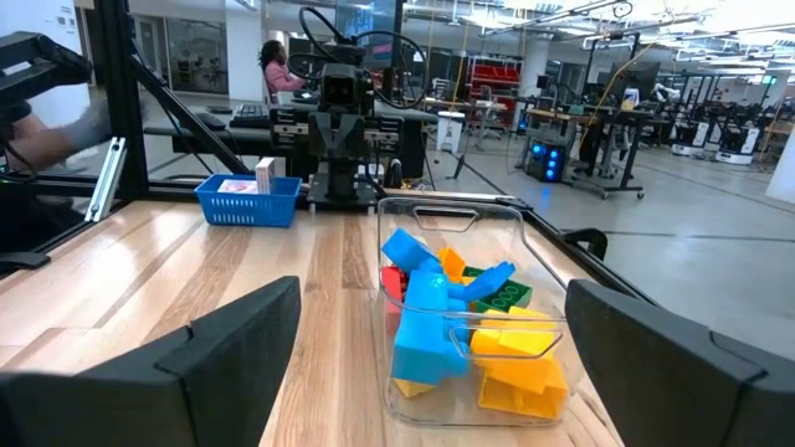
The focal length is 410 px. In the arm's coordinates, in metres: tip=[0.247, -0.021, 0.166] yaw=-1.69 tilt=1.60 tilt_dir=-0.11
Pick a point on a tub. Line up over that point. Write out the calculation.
Tub: pixel (454, 312)
Spot straight below the gripper: below the image
Gap right in the image ≈ 0.047 m
Gap up in the image ≈ 0.197 m
Image right, in the arm's axes = (cos(yaw), sin(yaw)) = (cos(-1.69), sin(-1.69)) = (-0.119, -0.993)
Image up, in the arm's axes = (-sin(yaw), cos(yaw)) = (0.993, -0.119)
Move = gap right * image right + gap up * image up = 0.047 * (-0.119, -0.993) + 0.197 * (0.993, -0.119) = (0.190, -0.070) m
New position = tip + move = (0.247, -0.021) + (0.190, -0.070) = (0.437, -0.091) m
Length of the move = sqrt(0.190^2 + (-0.070)^2) = 0.202 m
Already lined up (within 0.02 m)? 0.202 >= 0.02, so no
